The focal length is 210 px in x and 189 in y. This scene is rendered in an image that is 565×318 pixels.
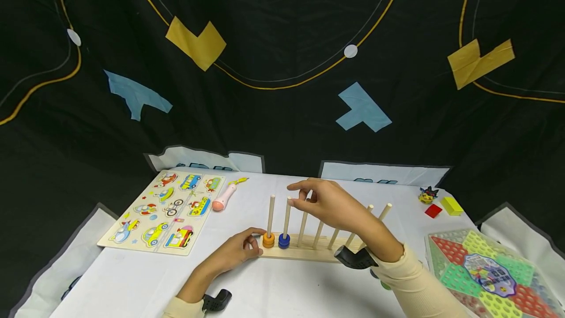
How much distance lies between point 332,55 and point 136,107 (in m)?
0.482

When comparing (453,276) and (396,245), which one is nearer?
(396,245)

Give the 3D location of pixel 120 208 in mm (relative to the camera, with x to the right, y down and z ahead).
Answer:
(-456, 152, 582)

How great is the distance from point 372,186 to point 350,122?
31.5 cm

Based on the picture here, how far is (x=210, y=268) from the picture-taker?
0.406m

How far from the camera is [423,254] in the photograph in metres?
0.552

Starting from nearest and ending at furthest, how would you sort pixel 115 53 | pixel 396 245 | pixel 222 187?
1. pixel 396 245
2. pixel 115 53
3. pixel 222 187

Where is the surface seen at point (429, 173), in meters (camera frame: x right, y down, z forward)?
(0.470, 0.058, 0.717)

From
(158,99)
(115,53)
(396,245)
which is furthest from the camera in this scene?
(158,99)

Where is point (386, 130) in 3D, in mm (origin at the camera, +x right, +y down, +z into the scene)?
(271, -87, 594)

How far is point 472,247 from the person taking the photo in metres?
0.564

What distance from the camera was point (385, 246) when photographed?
303 mm

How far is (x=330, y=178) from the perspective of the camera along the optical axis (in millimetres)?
757

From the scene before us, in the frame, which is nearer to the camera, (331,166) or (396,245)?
(396,245)

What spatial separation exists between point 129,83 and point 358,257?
0.630 metres

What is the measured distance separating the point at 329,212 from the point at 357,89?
0.346 m

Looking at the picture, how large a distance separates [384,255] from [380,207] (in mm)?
406

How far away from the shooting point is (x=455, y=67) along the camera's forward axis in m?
0.460

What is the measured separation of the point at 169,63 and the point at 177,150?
0.349m

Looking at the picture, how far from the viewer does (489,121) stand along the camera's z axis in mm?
556

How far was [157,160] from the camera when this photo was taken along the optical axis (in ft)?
2.240

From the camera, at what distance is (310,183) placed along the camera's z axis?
37.2cm

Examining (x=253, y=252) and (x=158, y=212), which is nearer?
(x=253, y=252)
